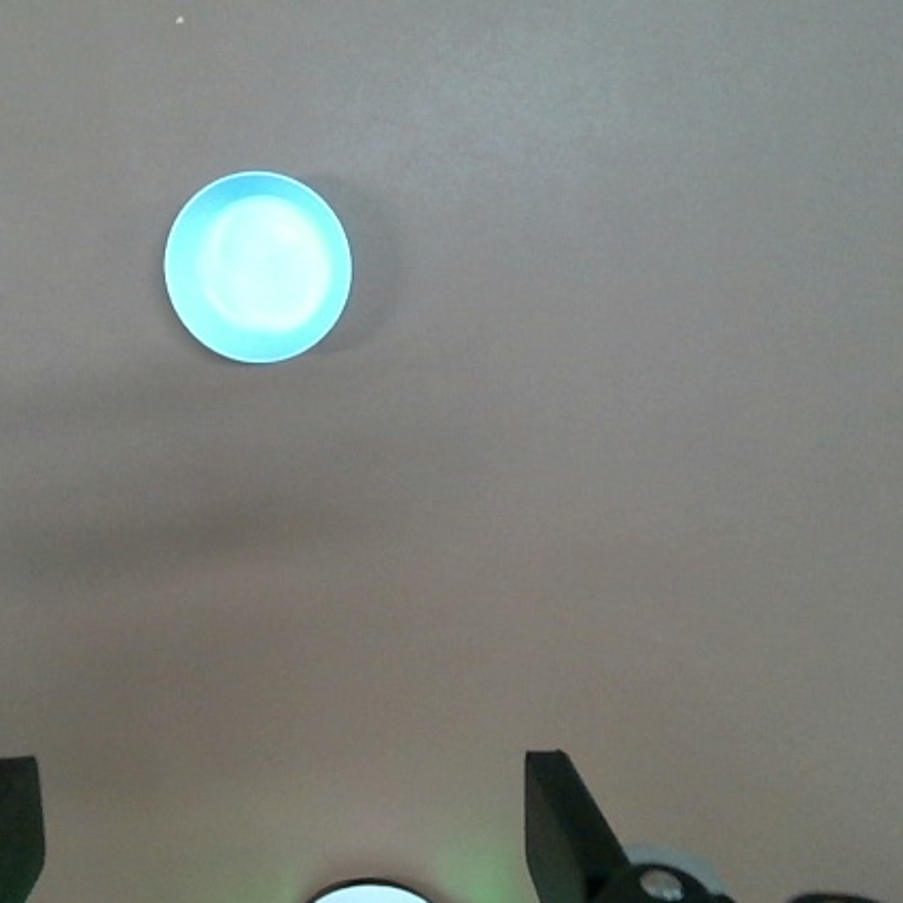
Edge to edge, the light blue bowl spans 12.2 centimetres.
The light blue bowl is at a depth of 55.7 centimetres.
